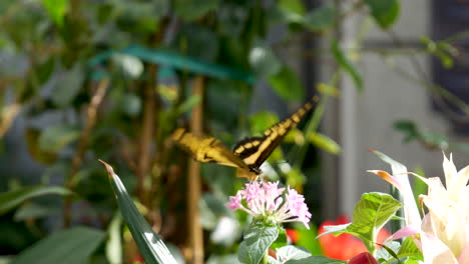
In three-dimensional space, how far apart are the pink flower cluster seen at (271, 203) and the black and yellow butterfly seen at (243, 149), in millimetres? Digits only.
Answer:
77
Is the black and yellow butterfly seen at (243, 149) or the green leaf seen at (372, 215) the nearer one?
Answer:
green leaf
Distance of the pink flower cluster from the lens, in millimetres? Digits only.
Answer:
560
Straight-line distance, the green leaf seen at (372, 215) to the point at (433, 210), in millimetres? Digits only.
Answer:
41
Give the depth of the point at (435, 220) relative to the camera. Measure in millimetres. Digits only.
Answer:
516
